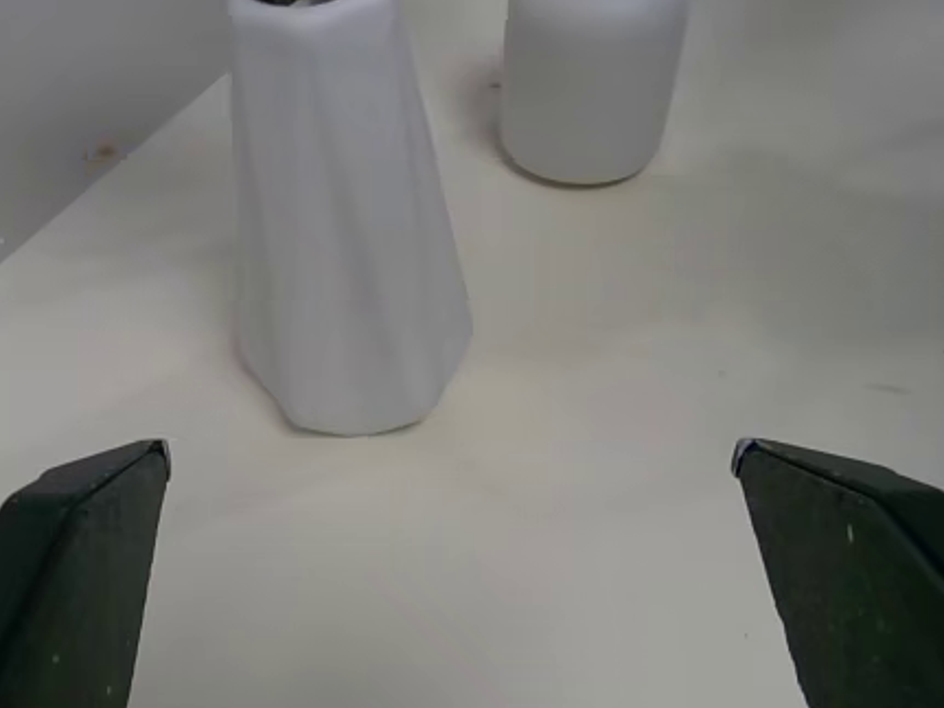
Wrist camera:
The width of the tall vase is 5.7 cm.
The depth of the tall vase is 22.3 cm.
